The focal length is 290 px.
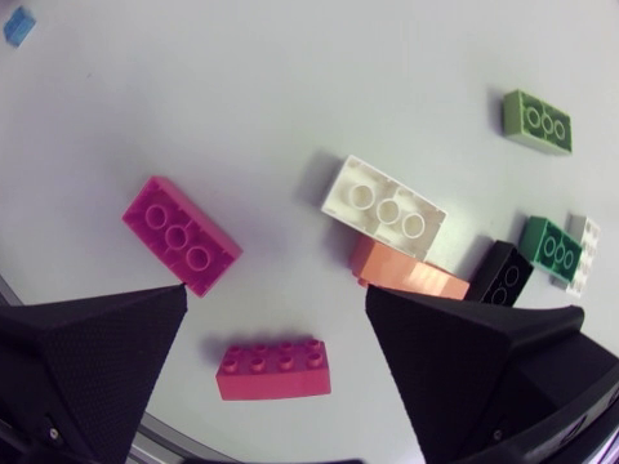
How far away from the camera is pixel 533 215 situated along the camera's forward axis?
0.17m

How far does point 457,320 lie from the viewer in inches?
2.45

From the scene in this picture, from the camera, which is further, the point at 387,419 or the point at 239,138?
the point at 387,419

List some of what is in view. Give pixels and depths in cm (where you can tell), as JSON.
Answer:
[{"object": "orange long plastic brick", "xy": [408, 272], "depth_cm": 13.9}, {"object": "light green long plastic brick", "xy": [537, 119]}, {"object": "short dark green plastic brick", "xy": [552, 245]}, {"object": "small white plastic brick", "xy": [587, 251]}, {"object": "magenta long plastic brick", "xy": [182, 235], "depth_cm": 14.7}, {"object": "white long plastic brick", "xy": [384, 208], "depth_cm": 14.4}]

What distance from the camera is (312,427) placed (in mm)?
186

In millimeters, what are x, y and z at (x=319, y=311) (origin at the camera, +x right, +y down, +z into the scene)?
(6, 48, 172)

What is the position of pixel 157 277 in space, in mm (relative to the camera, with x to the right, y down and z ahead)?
(-94, 30, 165)

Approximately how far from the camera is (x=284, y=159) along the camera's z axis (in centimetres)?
15.9

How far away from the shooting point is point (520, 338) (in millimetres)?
44

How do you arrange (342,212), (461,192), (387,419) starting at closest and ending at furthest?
(342,212)
(461,192)
(387,419)

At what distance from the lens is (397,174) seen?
0.16 m

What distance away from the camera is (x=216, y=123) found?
6.07 inches

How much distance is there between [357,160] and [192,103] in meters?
0.10

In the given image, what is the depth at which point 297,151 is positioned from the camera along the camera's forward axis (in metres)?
0.16

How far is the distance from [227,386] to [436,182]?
0.554 feet

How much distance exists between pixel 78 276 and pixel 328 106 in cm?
20.7

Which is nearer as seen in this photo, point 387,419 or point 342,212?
point 342,212

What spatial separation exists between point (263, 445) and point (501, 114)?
302mm
